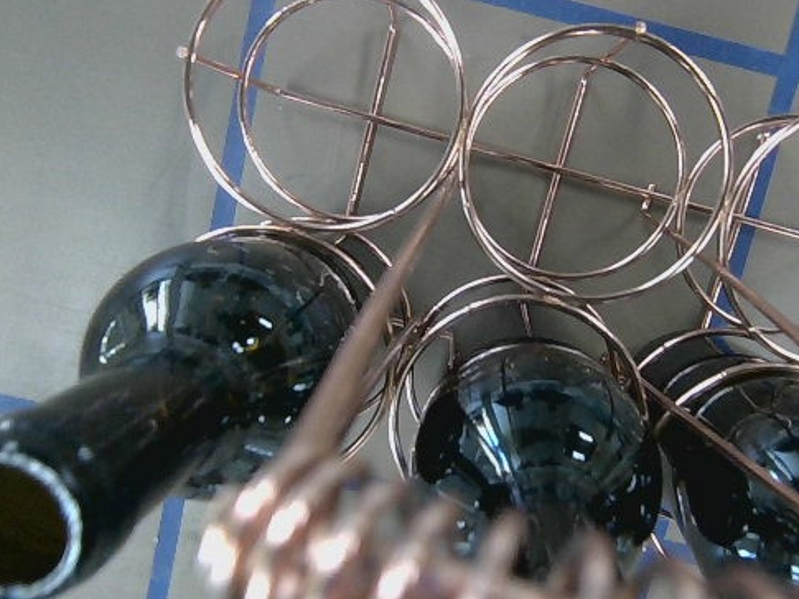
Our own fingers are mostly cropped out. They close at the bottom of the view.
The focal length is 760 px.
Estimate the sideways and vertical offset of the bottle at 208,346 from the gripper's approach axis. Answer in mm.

Left by 77 mm, up by 50 mm.

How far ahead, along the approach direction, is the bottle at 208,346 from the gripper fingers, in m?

0.017 m.

